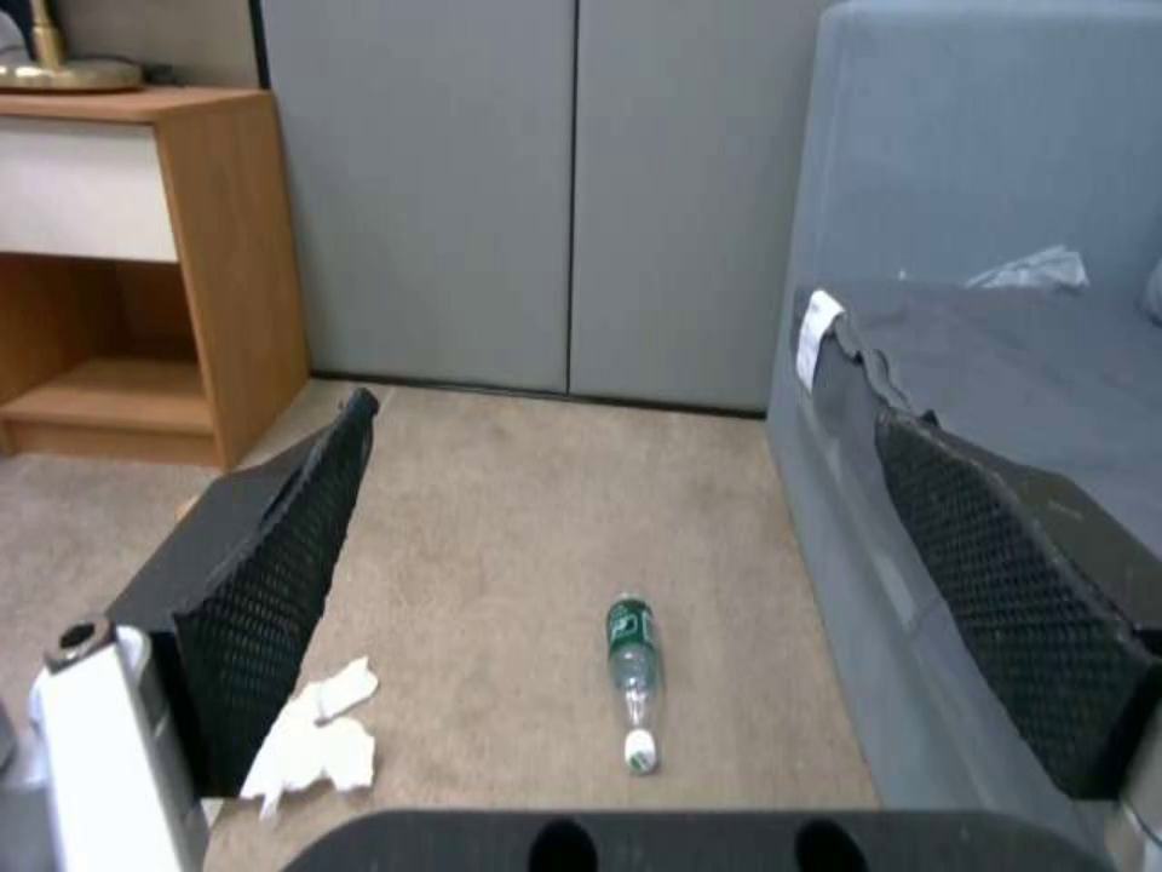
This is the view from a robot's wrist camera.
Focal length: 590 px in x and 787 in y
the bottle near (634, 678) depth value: 0.64 meters.
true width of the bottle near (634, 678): 0.06 meters.
